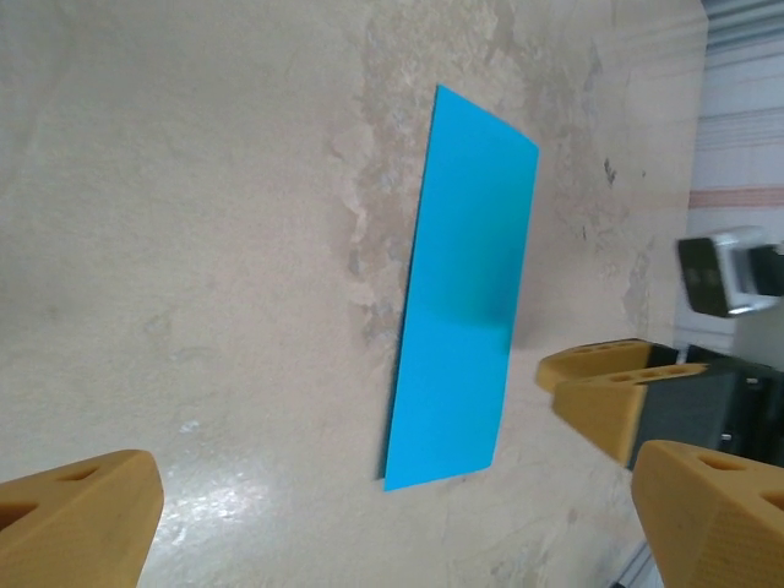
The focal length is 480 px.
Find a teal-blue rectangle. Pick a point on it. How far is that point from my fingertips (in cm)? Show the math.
Where the fingertips would meet: at (391, 465), depth: about 9.4 cm
Teal-blue rectangle: at (480, 165), depth: about 26.6 cm
Forward = object depth - fingertip depth = 26.6 - 9.4 = 17.2 cm
Right of the fingertips: about 5.1 cm
Down from the fingertips: about -10.4 cm
Straight-line distance = sqrt(forward^2 + right^2 + down^2) = sqrt(17.2^2 + 5.1^2 + (-10.4)^2) = 20.7 cm
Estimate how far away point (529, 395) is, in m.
0.339
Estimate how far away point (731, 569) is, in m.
0.069
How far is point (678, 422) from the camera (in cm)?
19.5
